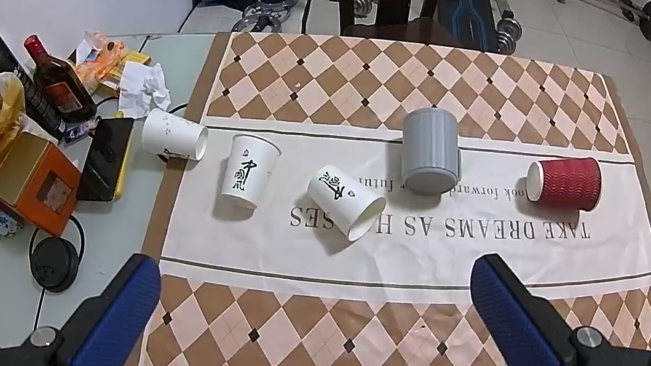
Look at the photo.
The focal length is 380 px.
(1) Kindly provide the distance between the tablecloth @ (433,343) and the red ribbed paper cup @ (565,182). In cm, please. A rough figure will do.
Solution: About 30 cm
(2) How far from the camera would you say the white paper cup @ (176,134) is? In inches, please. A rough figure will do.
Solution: About 21 in
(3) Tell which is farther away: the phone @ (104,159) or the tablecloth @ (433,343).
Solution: The phone
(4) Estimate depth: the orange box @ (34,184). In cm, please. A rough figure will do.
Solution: About 43 cm
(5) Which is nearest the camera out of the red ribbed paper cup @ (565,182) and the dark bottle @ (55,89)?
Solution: The red ribbed paper cup
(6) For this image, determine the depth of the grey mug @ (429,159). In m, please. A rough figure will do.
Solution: About 0.48 m
